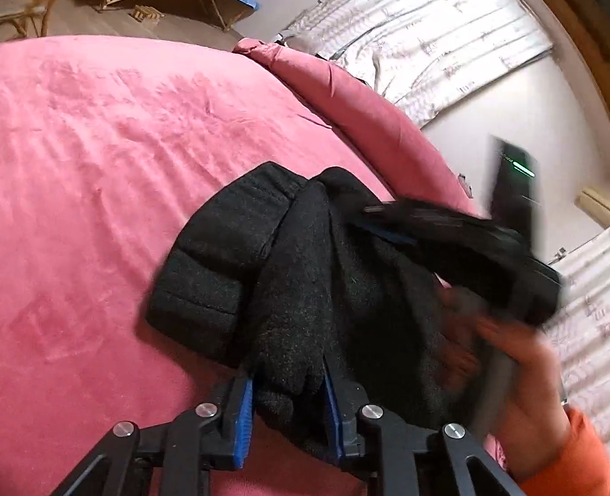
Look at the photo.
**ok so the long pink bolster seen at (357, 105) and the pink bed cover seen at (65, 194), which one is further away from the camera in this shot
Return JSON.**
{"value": "long pink bolster"}

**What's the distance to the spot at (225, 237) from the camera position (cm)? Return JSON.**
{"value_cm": 16.8}

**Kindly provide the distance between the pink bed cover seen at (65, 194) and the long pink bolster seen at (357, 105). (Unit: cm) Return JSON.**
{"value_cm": 72.1}

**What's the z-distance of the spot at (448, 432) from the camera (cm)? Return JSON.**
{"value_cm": 6.0}

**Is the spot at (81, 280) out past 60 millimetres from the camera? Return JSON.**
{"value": true}

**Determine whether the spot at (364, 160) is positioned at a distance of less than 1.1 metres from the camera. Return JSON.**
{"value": true}

